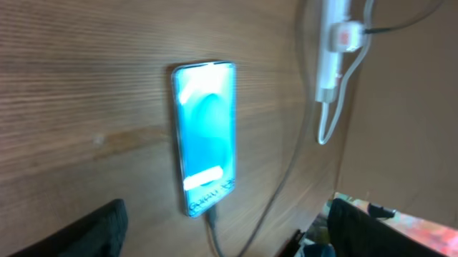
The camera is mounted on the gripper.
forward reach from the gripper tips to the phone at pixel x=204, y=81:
0.122 m
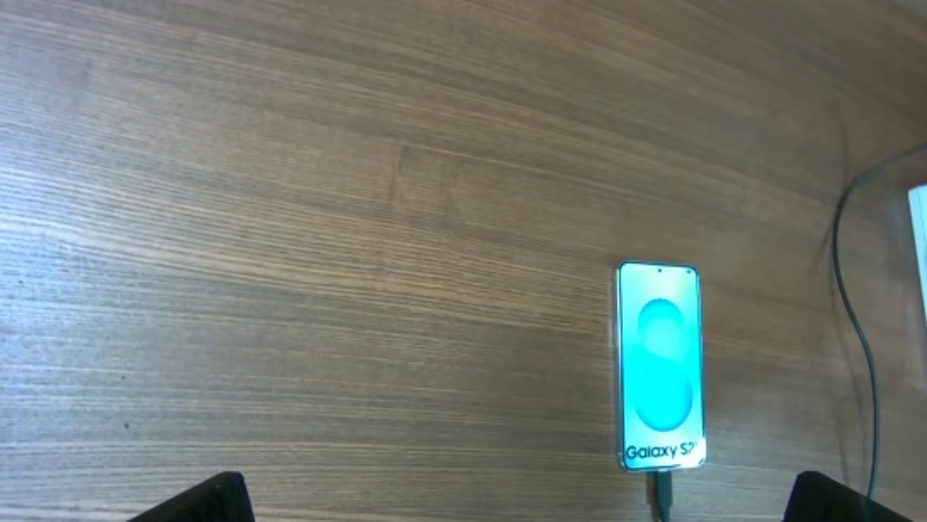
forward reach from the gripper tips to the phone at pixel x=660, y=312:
0.286 m
